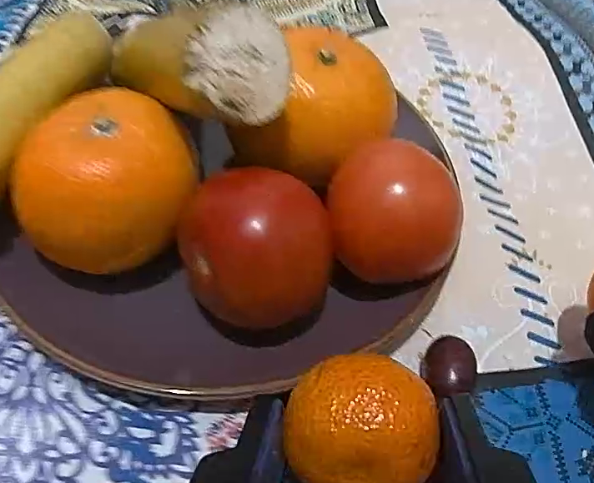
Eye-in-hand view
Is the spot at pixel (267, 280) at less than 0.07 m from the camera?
no
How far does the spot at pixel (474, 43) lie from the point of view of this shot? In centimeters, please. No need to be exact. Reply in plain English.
The spot at pixel (474, 43) lies at roughly 28 cm from the camera.
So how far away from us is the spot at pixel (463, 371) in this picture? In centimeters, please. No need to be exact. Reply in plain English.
The depth of the spot at pixel (463, 371) is 15 cm.
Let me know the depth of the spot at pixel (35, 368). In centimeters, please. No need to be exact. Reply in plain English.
Measured from the camera, the spot at pixel (35, 368) is 14 cm away.
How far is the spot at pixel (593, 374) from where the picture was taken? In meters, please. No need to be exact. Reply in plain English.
From the lens, the spot at pixel (593, 374) is about 0.17 m away.
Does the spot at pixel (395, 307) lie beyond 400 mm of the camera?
no
